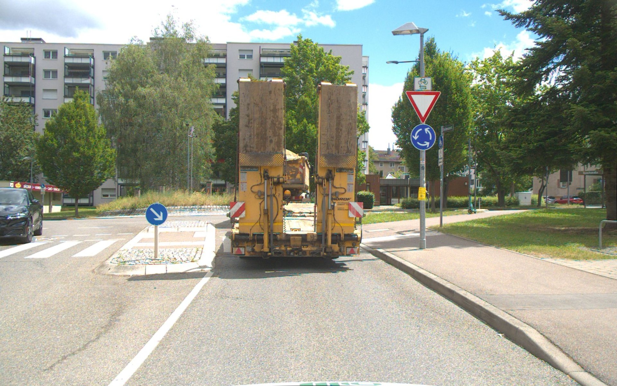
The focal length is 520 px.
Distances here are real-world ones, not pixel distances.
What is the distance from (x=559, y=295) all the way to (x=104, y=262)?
882 cm

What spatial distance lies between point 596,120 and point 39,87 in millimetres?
79177

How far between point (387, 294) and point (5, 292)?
19.0 feet

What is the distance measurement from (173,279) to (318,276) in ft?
8.37

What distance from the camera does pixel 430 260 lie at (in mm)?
10374

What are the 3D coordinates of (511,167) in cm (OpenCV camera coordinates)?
(649, -69, 1702)

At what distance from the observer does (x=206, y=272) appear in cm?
973

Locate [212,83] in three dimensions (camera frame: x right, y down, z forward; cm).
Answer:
(-1201, -1210, 6177)

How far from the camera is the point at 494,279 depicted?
8.28m

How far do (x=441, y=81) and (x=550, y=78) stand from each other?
532 inches

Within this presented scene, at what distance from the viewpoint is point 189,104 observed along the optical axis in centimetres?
5563

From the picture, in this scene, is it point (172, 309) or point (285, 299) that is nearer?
point (172, 309)

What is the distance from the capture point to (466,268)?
938 cm

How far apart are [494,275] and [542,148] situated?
376 inches

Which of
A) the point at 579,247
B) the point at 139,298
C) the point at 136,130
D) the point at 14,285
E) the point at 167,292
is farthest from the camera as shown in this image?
the point at 136,130

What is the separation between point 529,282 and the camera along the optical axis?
8.06 m

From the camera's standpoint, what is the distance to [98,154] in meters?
45.3

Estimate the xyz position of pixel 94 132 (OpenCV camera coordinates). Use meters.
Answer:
(-19.16, -4.81, 45.44)

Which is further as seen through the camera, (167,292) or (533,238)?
(533,238)

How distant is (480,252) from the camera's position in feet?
37.7

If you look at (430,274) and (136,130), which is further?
(136,130)

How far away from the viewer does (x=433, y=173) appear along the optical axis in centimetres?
3113

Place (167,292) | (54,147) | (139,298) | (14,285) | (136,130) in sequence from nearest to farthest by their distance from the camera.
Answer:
(139,298) < (167,292) < (14,285) < (54,147) < (136,130)
